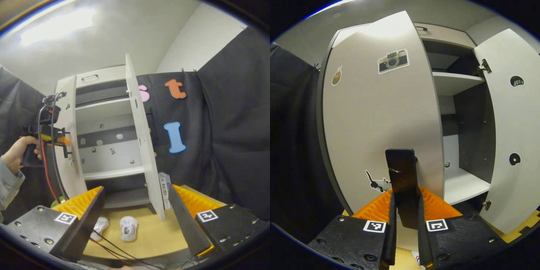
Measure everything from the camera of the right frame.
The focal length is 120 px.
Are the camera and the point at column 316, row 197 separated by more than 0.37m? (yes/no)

yes

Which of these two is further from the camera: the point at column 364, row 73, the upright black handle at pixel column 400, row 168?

point at column 364, row 73

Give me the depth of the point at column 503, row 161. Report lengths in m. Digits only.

0.273

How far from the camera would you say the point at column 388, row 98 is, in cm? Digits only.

13.1

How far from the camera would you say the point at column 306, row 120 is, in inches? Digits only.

22.8

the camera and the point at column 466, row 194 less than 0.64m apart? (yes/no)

yes

